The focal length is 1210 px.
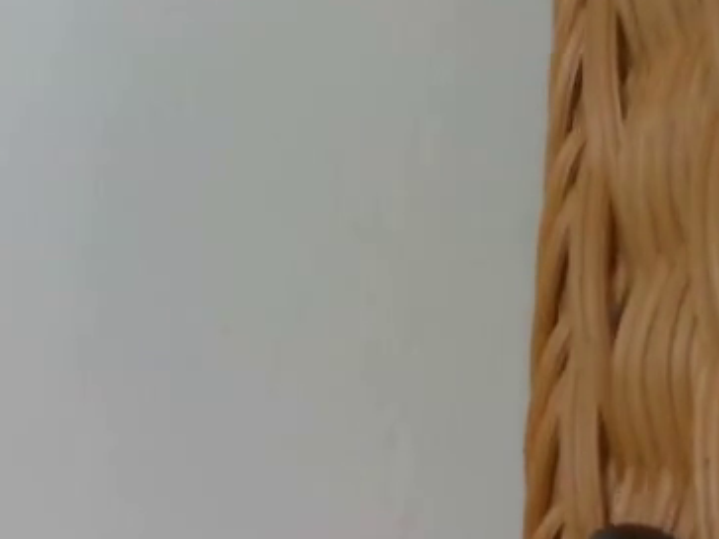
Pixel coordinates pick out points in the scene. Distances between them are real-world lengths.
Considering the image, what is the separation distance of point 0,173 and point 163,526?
6.0cm

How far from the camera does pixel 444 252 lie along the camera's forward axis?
0.207 meters

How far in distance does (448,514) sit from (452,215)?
0.050m

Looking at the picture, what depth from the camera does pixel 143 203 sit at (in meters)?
0.191

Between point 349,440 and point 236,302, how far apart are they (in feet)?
0.096

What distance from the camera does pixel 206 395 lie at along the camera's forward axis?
7.55 inches

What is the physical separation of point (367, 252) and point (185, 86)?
0.041 m

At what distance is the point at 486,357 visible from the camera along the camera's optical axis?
0.207 metres

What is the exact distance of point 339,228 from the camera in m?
0.201

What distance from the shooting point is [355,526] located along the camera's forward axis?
0.197 metres

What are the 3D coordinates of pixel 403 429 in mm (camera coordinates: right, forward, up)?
(7, 201, -26)

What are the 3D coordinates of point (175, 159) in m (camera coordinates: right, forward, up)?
(-0.030, 0.194, 0.018)

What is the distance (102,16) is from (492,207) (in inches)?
2.86

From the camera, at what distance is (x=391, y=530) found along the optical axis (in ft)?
0.652

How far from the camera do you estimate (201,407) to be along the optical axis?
19.1 cm

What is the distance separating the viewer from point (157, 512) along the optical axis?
18.8 centimetres

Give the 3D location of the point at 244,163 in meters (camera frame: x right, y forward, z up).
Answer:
(-0.019, 0.197, 0.017)

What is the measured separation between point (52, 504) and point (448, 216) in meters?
0.080
